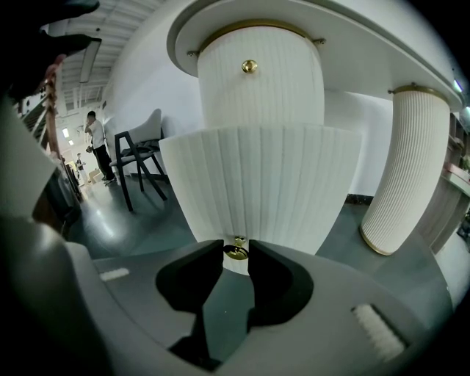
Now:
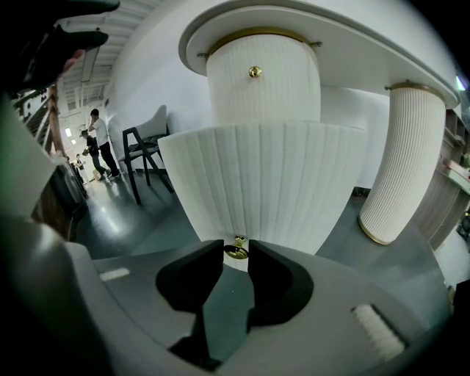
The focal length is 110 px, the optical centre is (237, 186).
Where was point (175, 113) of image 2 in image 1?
[170, 117]
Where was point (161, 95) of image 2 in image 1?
[158, 98]
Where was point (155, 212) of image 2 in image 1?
[148, 218]
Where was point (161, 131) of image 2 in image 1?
[155, 135]
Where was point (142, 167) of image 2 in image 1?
[136, 171]
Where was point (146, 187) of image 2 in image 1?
[140, 193]
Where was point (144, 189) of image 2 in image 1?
[138, 194]
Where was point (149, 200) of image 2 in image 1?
[143, 206]
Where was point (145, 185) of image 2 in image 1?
[139, 191]
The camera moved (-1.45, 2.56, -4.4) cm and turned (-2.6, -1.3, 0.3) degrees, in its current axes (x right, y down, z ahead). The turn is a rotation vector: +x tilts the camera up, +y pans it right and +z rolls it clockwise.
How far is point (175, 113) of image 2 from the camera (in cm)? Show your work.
Match in image 1: (170, 117)
Lens distortion: too large to triangulate
Estimated depth ≈ 86.4 cm
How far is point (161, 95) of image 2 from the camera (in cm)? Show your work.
Match in image 1: (158, 98)
Lens distortion: too large to triangulate
Estimated depth ≈ 80.0 cm
